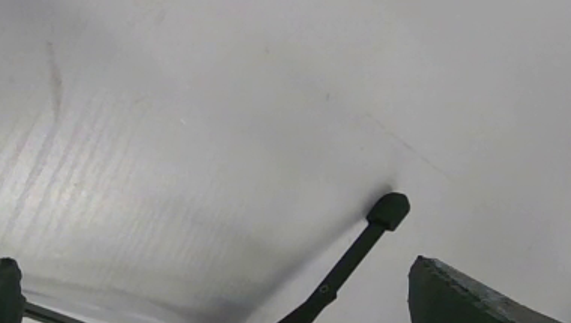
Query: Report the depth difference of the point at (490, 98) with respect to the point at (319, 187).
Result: around 6.1 centimeters
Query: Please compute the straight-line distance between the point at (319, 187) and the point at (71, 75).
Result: around 13.3 centimeters
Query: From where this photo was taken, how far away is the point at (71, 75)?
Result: around 23.0 centimeters
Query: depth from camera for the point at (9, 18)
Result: around 21.2 centimeters
